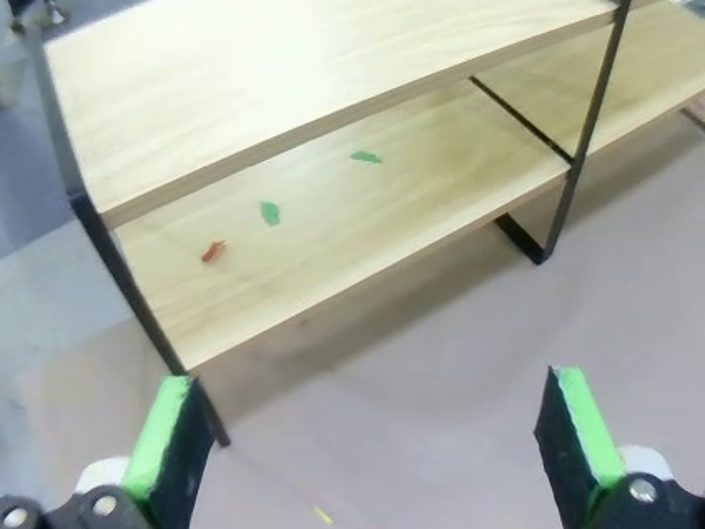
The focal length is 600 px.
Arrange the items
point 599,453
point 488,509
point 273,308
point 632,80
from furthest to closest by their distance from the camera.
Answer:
point 632,80 > point 488,509 > point 273,308 > point 599,453

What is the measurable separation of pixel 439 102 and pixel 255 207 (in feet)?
0.745

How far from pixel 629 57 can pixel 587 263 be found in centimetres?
25.8

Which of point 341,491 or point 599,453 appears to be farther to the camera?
point 341,491

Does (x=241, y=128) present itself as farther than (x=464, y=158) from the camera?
No

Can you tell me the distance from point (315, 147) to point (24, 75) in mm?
2428

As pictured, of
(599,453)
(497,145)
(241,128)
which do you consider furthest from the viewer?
(497,145)

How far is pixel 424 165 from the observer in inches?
21.91

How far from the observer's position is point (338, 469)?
1.822 feet

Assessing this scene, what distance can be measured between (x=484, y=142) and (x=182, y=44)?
1.031ft

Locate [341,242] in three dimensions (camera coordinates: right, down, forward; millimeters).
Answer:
(-9, -19, 509)

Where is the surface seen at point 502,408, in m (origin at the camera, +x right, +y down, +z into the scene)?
(0.150, 0.146, 0.583)

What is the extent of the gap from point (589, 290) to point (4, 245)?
1857 millimetres

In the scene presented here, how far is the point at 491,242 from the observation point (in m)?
0.701

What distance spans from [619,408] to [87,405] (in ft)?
1.835

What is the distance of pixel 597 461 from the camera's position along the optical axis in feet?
0.344

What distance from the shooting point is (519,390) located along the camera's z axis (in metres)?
0.593

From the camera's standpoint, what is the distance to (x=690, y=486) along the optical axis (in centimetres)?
51.6

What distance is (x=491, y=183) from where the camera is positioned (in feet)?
1.774

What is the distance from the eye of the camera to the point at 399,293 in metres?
0.666

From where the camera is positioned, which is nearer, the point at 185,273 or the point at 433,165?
the point at 185,273

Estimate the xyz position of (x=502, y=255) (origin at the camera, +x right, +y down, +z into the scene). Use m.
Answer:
(0.176, -0.010, 0.690)

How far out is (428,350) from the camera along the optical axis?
624 millimetres
